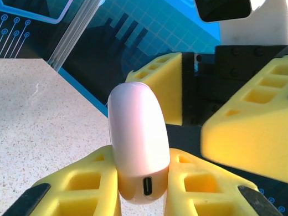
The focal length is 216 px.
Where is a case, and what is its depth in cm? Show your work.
Location: (137, 138)
Edges: (129, 83), (149, 203)
Size in pixels = √((149 − 129)² + (203 − 83)²) = 122 px
Actual size ≈ 4.3 cm
Distance from the camera = focal length × actual size ÷ size in pixels = 216 × 4.3 ÷ 122 = 7.6 cm
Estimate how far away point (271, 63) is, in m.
0.108
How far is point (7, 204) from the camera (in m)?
0.315
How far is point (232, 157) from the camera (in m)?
0.083
